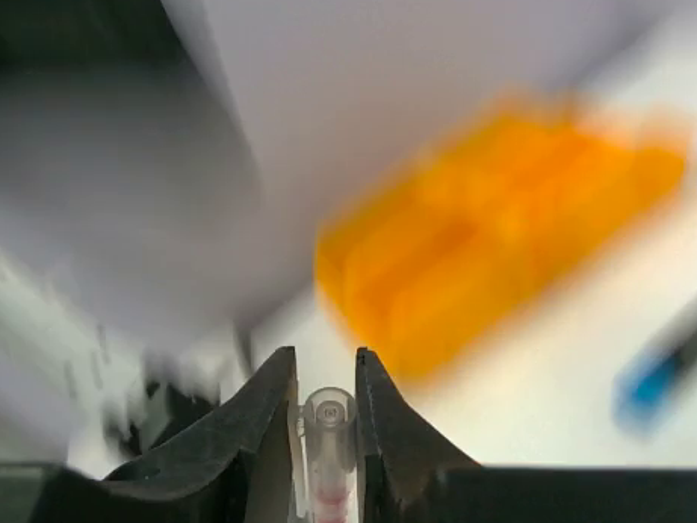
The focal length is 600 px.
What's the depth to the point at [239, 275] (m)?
0.778 metres
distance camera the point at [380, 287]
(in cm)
51.7 centimetres
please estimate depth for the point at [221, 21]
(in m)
0.665 metres
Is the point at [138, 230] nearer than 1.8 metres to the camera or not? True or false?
true
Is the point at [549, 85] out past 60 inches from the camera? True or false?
false
